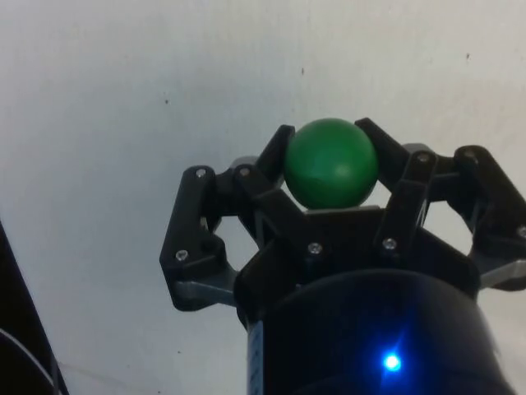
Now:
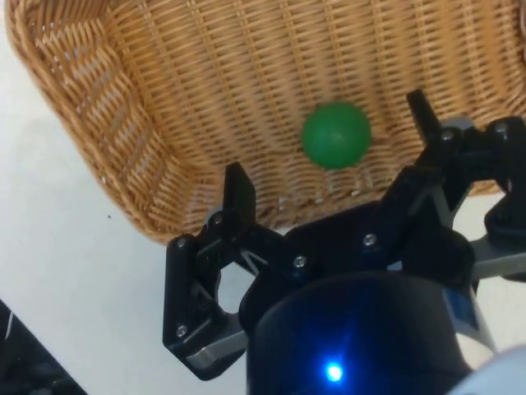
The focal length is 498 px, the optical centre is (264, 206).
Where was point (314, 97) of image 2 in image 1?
out of view
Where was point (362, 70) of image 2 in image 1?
out of view
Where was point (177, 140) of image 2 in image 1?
out of view
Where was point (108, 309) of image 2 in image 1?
out of view
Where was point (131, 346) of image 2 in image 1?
[48, 56]
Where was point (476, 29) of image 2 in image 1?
out of view
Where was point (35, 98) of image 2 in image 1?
out of view
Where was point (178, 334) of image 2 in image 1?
moved
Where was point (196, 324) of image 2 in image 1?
moved
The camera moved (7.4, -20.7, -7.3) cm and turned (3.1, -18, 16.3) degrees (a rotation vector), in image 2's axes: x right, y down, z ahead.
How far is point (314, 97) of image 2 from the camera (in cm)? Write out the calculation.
In image 1: out of view, so can't triangulate
Depth by eye ≈ 32.2 cm
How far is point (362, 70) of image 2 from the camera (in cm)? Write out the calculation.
In image 1: out of view, so can't triangulate
Depth by eye ≈ 30.8 cm
